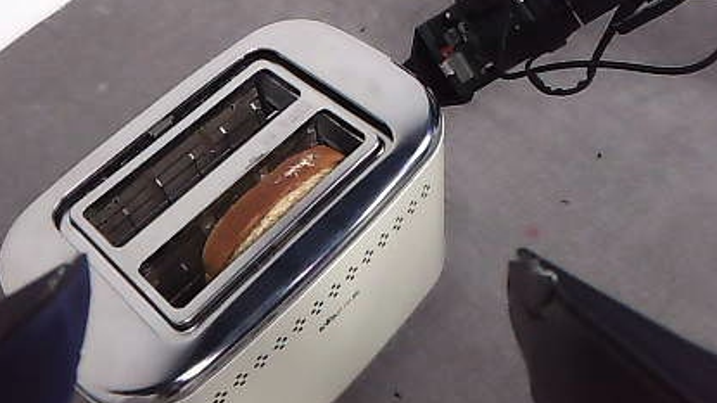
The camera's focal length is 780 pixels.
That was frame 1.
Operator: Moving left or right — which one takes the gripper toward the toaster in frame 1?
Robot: Left.
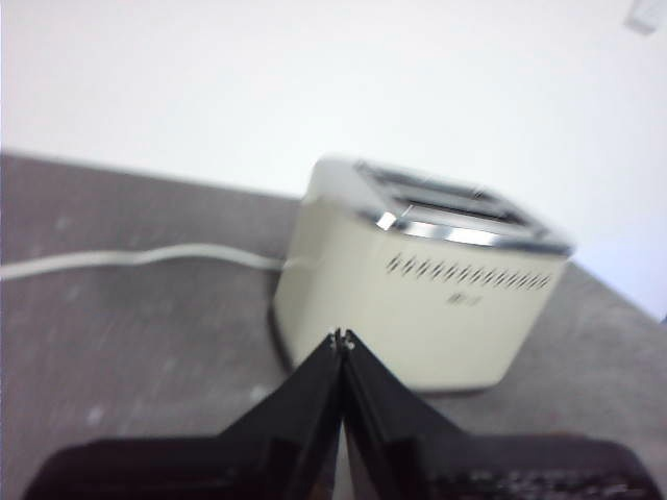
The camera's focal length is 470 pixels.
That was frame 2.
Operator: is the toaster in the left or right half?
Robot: Right.
